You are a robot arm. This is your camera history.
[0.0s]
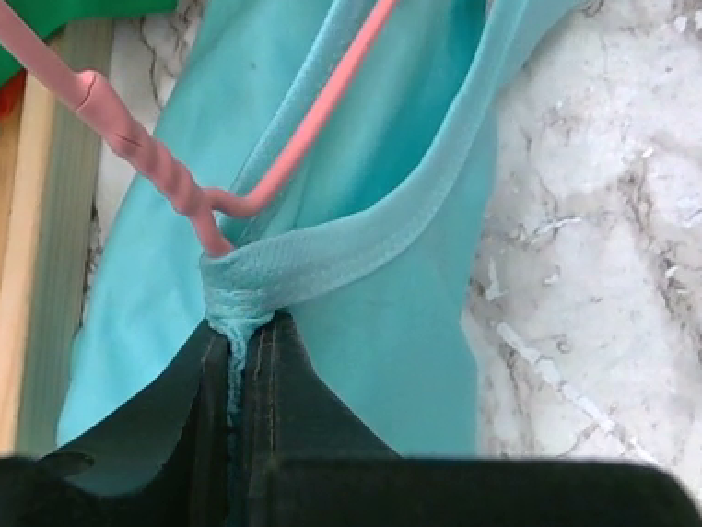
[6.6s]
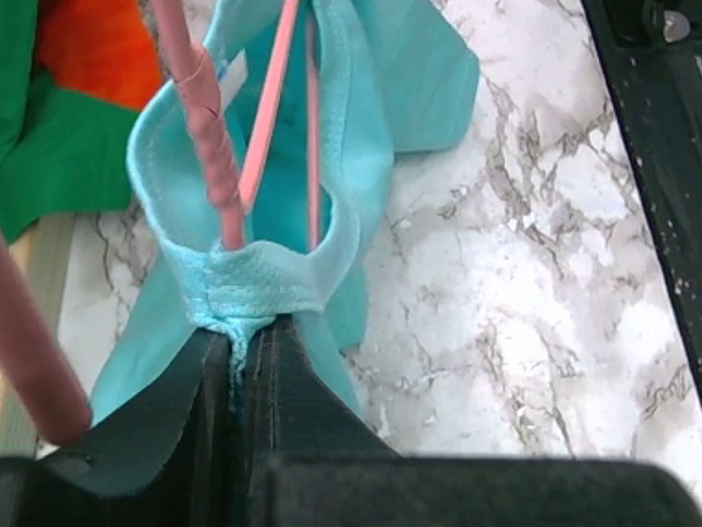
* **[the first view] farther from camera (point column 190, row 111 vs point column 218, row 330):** Point column 190, row 111.
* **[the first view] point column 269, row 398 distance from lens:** 4 inches.
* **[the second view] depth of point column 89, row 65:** 18 inches.
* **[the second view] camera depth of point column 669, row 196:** 19 inches.
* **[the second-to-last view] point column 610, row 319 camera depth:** 13 inches.
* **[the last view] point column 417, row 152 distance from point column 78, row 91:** 9 inches.
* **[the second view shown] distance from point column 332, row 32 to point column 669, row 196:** 12 inches.
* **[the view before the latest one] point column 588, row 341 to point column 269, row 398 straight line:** 10 inches.
